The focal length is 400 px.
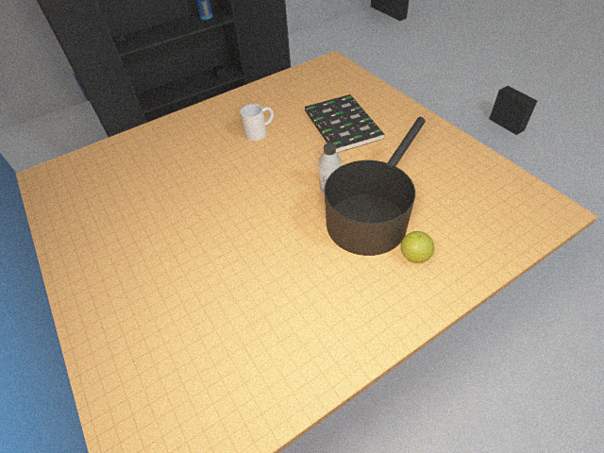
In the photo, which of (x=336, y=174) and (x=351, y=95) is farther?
(x=351, y=95)

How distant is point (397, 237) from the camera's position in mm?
896

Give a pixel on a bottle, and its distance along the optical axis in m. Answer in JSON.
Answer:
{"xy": [327, 163], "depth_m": 0.977}

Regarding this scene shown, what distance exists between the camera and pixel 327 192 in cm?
93.3

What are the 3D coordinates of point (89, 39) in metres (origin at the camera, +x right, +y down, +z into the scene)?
(-0.889, -0.783, 1.685)

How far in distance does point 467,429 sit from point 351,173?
99.4 cm

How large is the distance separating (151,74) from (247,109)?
1.313 m

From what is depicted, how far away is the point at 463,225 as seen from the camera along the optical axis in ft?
3.144

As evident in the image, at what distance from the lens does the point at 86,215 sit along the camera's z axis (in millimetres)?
1053

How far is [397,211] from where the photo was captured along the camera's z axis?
0.992 metres

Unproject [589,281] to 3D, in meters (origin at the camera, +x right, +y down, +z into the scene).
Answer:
(1.198, 0.230, 1.683)

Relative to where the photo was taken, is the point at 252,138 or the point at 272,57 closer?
the point at 252,138

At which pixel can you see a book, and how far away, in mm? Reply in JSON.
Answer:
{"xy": [343, 123], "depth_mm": 1216}

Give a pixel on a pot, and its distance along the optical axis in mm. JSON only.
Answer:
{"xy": [371, 202], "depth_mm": 1018}

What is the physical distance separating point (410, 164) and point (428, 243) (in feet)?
1.069

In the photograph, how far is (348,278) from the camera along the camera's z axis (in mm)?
881

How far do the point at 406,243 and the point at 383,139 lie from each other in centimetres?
43.2

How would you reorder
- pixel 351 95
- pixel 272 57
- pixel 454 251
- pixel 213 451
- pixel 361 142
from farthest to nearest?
1. pixel 272 57
2. pixel 351 95
3. pixel 361 142
4. pixel 454 251
5. pixel 213 451

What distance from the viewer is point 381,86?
4.477 ft

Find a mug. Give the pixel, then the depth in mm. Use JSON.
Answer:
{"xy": [255, 123], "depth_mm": 1168}

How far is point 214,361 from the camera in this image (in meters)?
0.778
